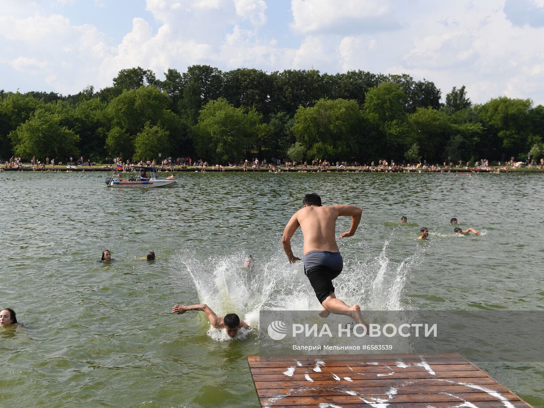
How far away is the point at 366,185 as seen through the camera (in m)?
57.3

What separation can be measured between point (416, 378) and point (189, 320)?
632 centimetres

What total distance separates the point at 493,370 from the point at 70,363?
838 centimetres

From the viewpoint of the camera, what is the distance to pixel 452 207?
36502 mm

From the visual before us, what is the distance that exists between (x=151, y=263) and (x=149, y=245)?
11.1 feet

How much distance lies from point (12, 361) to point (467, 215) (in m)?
28.8

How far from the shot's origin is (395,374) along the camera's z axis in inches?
316

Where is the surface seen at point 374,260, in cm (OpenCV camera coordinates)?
(395, 218, 1922)

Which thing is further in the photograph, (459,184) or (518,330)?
(459,184)

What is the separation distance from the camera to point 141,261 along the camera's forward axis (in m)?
18.6

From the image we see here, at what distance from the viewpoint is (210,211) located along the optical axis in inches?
1319

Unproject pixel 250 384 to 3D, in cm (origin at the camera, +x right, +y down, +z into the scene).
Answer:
(-39, 329, 907)

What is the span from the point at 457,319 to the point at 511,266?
22.9ft

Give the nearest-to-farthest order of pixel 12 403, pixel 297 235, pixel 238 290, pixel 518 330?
pixel 12 403, pixel 518 330, pixel 238 290, pixel 297 235

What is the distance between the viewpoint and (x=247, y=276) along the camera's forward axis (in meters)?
16.7

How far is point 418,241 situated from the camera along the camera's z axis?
75.6 feet

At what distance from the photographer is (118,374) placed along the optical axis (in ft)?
31.0

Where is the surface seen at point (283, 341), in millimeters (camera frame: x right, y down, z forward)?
(244, 2962, 10666)

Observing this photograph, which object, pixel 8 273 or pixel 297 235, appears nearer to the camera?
pixel 8 273

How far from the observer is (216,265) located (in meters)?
17.9

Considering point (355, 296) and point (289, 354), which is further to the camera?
point (355, 296)

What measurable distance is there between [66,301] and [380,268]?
32.5ft

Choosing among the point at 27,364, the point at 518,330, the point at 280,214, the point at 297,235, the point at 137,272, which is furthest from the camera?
the point at 280,214
